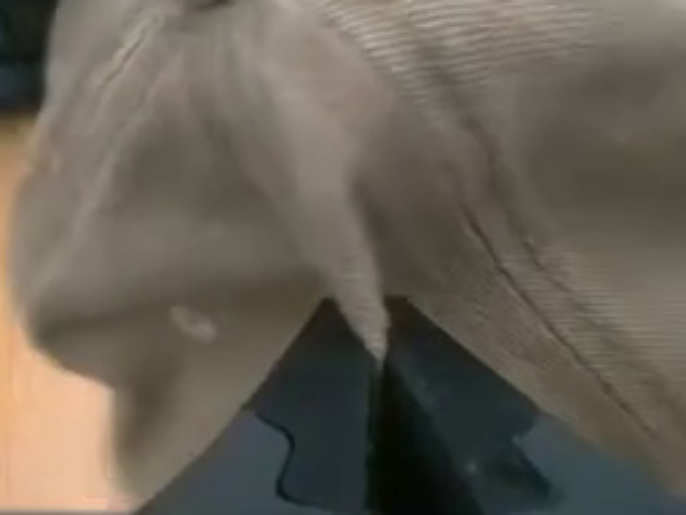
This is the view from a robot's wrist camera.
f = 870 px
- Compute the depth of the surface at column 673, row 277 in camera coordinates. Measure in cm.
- 12.2 centimeters.
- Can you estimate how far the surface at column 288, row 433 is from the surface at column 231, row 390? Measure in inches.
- 2.4 inches.
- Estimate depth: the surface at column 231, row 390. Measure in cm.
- 13.0 centimeters.
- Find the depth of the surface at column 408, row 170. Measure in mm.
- 110 millimeters.
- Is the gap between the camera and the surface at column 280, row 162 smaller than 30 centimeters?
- Yep.
